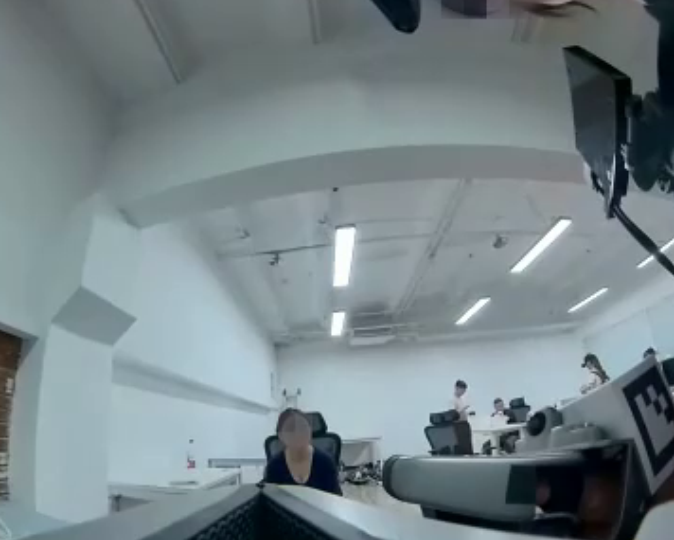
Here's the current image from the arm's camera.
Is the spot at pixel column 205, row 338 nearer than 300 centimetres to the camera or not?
yes
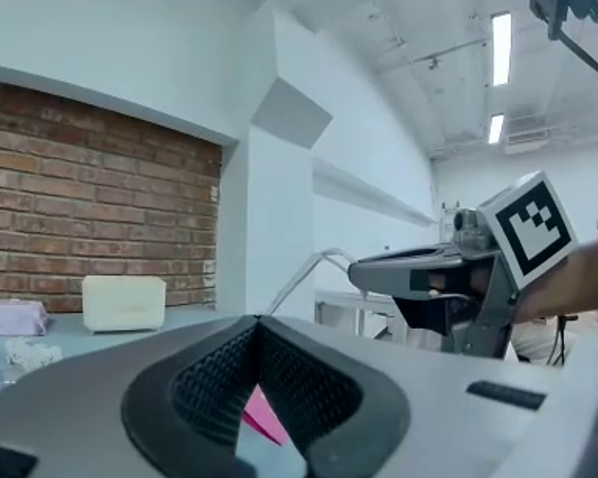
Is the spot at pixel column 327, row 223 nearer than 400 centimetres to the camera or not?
yes
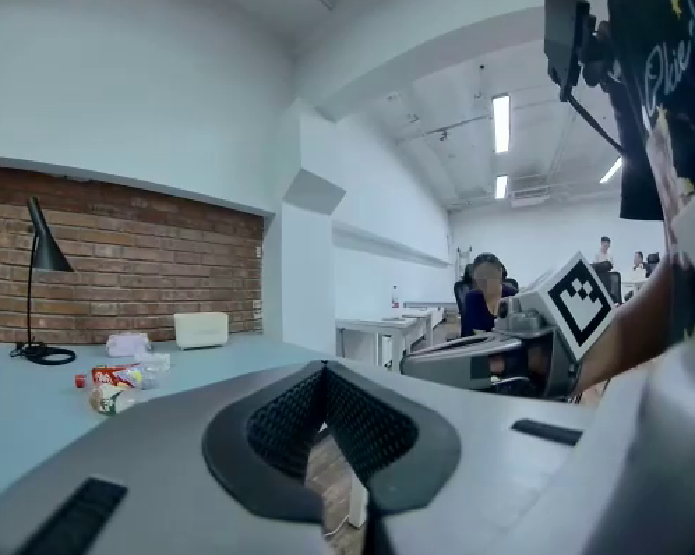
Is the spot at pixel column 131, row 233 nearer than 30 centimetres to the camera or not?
no
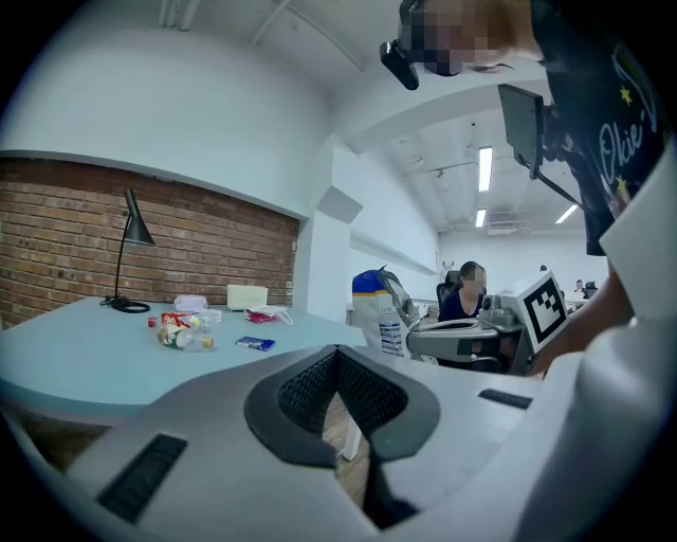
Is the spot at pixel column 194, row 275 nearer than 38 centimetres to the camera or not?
no
